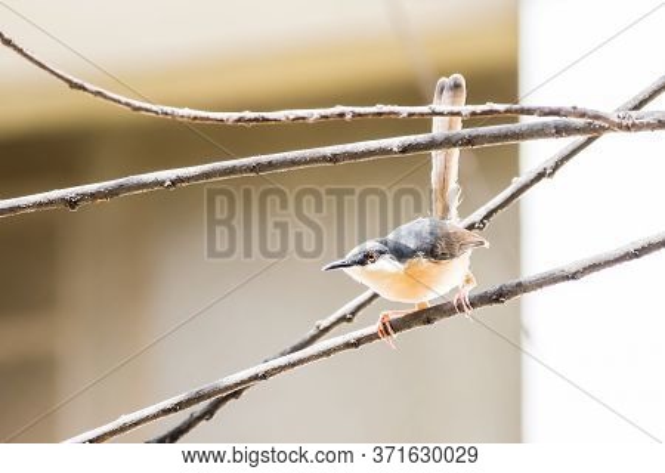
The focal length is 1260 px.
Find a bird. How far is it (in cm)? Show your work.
Pixel: (414, 266)
Opposite edges: (322, 269), (488, 246)
Apparent size = sqrt((488 - 322)**2 + (269 - 246)**2) = 168 px
True size ~ 7.1 cm
Distance = focal length * true size / apparent size = 1260 * 7.1 / 168 = 53.2 cm
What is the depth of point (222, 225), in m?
0.613
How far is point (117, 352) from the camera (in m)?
0.672
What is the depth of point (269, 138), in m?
0.623
